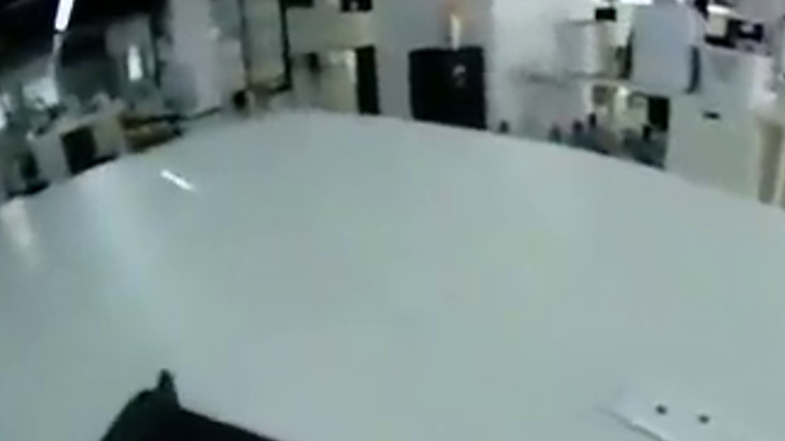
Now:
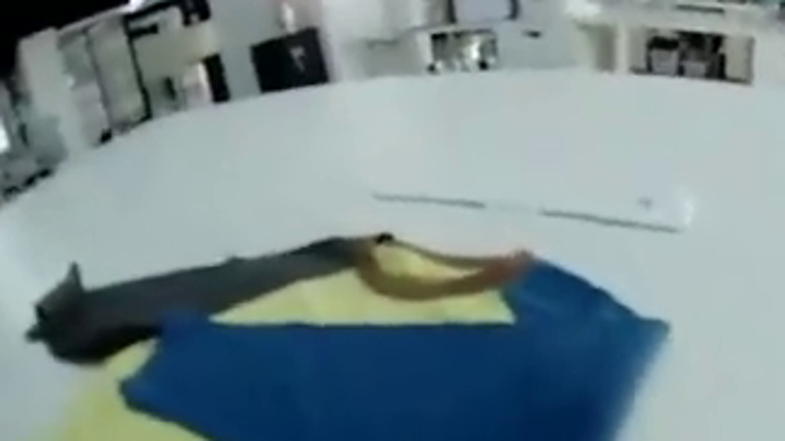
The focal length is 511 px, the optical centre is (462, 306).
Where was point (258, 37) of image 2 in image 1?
[418, 43]
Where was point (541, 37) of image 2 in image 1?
[718, 120]
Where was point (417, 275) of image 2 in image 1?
out of view
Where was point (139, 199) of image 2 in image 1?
[265, 253]
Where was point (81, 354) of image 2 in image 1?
out of view
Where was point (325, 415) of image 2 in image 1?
out of view
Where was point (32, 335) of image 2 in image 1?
out of view
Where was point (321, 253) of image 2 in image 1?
out of view
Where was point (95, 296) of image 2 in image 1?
out of view
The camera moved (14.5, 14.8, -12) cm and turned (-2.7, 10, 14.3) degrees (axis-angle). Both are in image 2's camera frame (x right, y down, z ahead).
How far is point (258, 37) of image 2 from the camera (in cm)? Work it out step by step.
Same point in image 1: (418, 43)
Lens distortion: too large to triangulate
Estimated depth ≈ 263.5 cm
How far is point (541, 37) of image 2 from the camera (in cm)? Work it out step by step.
Same point in image 1: (718, 120)
Lens distortion: too large to triangulate
Estimated depth ≈ 209.1 cm
